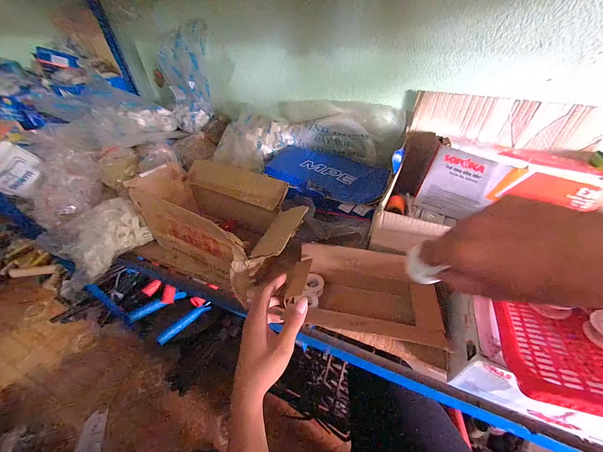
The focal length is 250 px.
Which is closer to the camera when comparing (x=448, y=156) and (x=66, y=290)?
(x=448, y=156)

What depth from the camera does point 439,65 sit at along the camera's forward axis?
0.51 meters

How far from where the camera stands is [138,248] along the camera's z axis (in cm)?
58.6

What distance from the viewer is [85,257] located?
0.54 m

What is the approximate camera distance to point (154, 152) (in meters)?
0.59

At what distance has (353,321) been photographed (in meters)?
0.44

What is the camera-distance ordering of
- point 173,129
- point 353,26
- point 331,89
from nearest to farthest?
point 353,26, point 331,89, point 173,129

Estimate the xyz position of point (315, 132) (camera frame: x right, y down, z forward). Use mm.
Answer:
(37, -250, 675)

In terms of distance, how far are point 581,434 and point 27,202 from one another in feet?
3.78

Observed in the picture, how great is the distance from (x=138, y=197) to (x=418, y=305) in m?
0.57

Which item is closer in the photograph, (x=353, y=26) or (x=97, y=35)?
(x=353, y=26)

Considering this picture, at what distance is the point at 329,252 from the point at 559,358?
32.4 centimetres

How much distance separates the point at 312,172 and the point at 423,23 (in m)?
0.36

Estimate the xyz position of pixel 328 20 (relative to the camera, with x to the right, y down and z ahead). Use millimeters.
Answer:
(58, -451, 554)

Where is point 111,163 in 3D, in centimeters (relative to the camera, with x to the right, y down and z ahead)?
(-48.5, -16.1, 64.5)

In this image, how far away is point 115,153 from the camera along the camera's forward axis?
2.117 feet

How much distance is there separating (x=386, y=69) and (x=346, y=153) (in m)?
0.20

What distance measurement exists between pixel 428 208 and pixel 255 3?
60.9cm

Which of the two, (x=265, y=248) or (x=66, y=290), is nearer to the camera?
(x=265, y=248)

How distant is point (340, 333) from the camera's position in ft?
1.44

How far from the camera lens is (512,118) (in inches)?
20.12

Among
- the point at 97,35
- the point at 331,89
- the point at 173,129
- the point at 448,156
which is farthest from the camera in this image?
the point at 97,35

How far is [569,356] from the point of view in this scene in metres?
0.29
